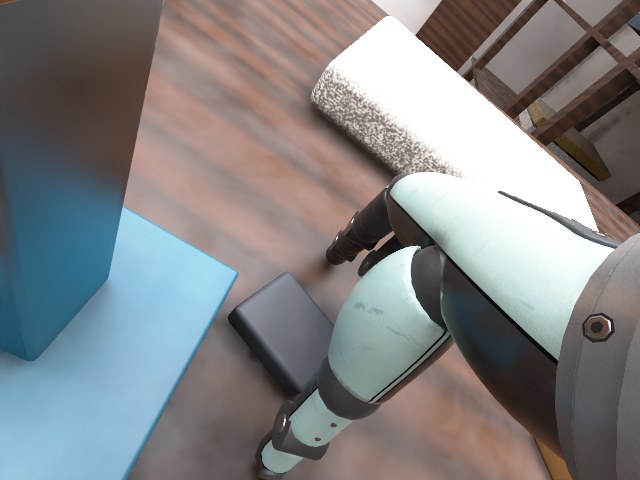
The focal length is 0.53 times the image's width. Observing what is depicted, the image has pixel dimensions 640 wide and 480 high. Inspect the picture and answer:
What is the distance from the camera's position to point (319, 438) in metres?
0.12

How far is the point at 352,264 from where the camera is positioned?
0.782ft

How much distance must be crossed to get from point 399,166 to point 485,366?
27.1 cm

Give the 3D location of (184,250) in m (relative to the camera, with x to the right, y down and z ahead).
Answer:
(-0.060, 0.005, 0.155)

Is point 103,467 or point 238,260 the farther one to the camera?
point 238,260

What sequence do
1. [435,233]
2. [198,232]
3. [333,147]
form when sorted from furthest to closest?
[333,147] → [198,232] → [435,233]

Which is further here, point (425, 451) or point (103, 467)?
point (425, 451)

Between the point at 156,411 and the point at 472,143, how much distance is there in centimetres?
34.0

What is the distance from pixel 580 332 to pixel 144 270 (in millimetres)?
141

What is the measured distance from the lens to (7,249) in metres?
0.06

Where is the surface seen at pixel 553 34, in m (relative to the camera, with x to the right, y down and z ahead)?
(2.068, -1.820, 3.103)

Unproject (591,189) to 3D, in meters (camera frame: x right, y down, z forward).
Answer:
(0.564, -0.105, 0.728)

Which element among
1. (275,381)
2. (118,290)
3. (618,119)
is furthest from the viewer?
(618,119)

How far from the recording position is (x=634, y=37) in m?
2.80

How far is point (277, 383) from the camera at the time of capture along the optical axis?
6.53 inches

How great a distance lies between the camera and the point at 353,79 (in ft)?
0.94

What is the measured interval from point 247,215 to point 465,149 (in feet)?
0.72

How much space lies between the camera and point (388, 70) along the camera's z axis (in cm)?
32.9

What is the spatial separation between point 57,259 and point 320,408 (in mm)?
84

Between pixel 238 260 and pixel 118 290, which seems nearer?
pixel 118 290

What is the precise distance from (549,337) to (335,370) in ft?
0.20

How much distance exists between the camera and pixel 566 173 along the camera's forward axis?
47.6 centimetres

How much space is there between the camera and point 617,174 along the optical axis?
7.346ft
